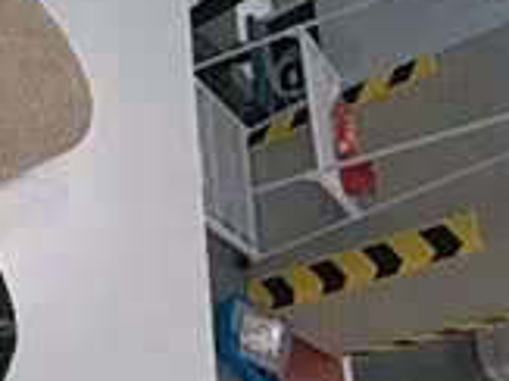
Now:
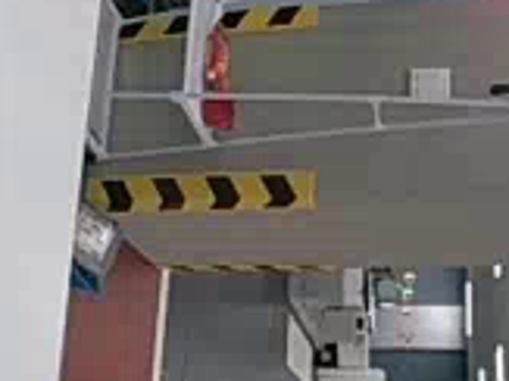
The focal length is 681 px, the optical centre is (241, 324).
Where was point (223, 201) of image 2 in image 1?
[385, 268]
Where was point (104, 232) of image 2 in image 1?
[273, 328]
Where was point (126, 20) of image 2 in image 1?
[251, 128]
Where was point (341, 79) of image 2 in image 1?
[478, 111]
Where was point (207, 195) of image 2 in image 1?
[368, 266]
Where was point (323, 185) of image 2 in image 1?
[487, 222]
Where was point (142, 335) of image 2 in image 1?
out of view
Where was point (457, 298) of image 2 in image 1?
out of view
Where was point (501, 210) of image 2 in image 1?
out of view
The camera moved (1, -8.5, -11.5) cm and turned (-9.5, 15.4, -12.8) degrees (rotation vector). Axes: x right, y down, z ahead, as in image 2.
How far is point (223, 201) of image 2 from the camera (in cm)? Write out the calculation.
In image 1: (385, 268)
Lens distortion: small
Without the rotation = (385, 268) rotated by (9.5, -15.4, 12.8) degrees = (224, 168)
Disparity in y = 168 - 201 = -33 px
Pixels from centre = 168 - 324 = -156 px
Depth = (focal length * move down - pixels from centre * move ahead) / disparity = (681 * (-8.5) - (-156) * (-11.5)) / (-33) = (-5788.5 - 1794) / (-33) = -7582.5 / (-33) = 229.8 cm
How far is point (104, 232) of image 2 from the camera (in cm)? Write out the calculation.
In image 1: (273, 328)
Lens distortion: small
Without the rotation = (273, 328) rotated by (9.5, -15.4, 12.8) degrees = (99, 199)
Disparity in y = 199 - 232 = -33 px
Pixels from centre = 199 - 324 = -125 px
Depth = (focal length * move down - pixels from centre * move ahead) / disparity = (681 * (-8.5) - (-125) * (-11.5)) / (-33) = (-5788.5 - 1437.5) / (-33) = -7226 / (-33) = 219.0 cm
